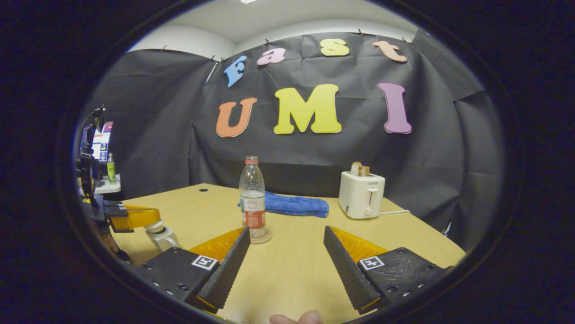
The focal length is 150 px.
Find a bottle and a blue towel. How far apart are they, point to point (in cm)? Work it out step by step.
Bottle: pixel (252, 187), depth: about 31.1 cm
Blue towel: pixel (300, 206), depth: about 53.0 cm
Offset across the image: about 15.8 cm
Depth offset = 53.0 - 31.1 = 21.9 cm
Distance = sqrt(offset across the image^2 + depth offset^2) = sqrt(15.8^2 + 21.9^2) = 27.0 cm
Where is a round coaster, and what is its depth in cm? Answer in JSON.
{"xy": [256, 241], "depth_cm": 31.9}
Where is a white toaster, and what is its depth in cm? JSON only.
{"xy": [360, 188], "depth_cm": 43.0}
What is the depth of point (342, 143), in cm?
66.0
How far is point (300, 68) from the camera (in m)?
0.696
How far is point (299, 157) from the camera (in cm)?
75.1
